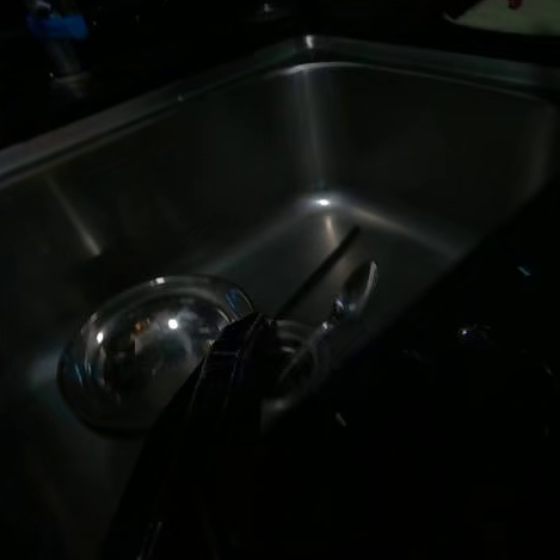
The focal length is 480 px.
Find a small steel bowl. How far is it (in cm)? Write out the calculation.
Position in the image: (151, 352)
Endpoints: (79, 417), (204, 277)
Size in pixels = √((204 − 79)² + (417 − 277)²) = 188 px
True size ≈ 16.3 cm
Distance from the camera = focal length × true size ÷ size in pixels = 480 × 16.3 ÷ 188 = 41.6 cm
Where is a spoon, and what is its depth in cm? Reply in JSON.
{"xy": [349, 291], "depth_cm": 47.5}
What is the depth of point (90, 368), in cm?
41.2
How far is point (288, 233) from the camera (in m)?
0.600
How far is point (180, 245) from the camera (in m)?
0.532
